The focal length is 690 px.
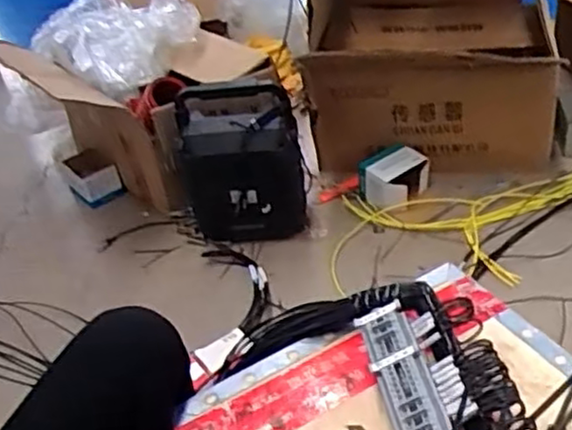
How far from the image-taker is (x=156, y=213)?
158.3cm

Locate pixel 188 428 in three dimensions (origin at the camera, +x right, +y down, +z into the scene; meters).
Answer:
(-0.084, 0.185, 0.597)

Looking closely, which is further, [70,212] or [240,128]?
[70,212]

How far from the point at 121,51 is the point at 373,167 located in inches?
25.18

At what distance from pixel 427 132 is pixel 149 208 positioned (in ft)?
2.133

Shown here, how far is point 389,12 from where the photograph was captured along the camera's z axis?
1.678 m

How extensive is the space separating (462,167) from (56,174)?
39.37 inches

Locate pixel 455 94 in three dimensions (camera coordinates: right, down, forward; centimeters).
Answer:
(35.0, -24.9, 141.7)

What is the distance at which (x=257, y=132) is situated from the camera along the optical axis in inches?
50.99

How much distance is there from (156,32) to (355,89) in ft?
1.628

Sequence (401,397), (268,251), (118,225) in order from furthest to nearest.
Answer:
(118,225) → (268,251) → (401,397)

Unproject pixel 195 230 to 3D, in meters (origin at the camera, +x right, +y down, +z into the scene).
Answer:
(-0.198, 0.034, 1.513)

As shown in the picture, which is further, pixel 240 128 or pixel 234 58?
pixel 234 58

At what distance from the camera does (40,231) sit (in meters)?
1.625

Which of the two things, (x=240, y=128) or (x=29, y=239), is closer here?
(x=240, y=128)

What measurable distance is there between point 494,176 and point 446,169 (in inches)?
4.52

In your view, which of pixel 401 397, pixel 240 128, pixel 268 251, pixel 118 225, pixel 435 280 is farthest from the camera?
pixel 118 225

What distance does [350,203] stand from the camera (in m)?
1.490

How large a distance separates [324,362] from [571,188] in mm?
996

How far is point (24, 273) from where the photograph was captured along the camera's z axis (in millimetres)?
1508

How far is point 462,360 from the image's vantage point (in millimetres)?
563

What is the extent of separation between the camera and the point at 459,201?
1461mm

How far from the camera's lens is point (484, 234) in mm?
1396
